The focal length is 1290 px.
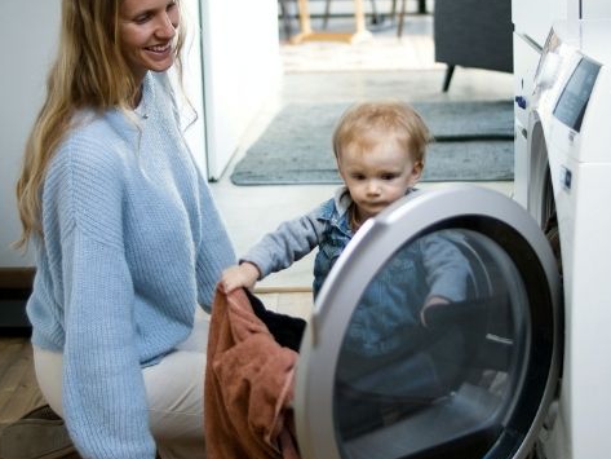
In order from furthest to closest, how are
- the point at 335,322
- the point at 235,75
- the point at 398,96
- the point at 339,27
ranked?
the point at 339,27
the point at 398,96
the point at 235,75
the point at 335,322

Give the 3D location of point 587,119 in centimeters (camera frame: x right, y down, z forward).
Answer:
(36, -14, 166)

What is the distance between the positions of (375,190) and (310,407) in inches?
19.4

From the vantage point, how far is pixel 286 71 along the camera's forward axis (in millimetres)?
6730

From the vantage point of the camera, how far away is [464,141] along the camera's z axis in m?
4.84

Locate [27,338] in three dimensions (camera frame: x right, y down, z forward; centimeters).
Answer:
(-66, 26, 307)

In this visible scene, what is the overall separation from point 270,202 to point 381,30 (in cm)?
420

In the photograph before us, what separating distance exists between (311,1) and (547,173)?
6.72 meters

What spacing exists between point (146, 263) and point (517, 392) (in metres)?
0.66

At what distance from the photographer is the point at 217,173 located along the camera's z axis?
14.4 feet

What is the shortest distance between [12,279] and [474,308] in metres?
1.79

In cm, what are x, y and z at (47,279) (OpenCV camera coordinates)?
(-44, 9, 222)

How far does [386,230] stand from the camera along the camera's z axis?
154 cm

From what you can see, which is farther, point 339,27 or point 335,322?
point 339,27

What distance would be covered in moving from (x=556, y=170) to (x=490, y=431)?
383mm

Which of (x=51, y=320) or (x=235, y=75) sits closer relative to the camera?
(x=51, y=320)

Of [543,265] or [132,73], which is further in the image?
[132,73]

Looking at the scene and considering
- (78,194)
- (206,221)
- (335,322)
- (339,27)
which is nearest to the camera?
(335,322)

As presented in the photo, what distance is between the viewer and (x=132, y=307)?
2.07 meters

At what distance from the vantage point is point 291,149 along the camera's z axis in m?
4.82

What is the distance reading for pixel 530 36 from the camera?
9.18 feet

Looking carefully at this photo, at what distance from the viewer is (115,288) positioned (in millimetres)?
2022

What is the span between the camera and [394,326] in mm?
1715
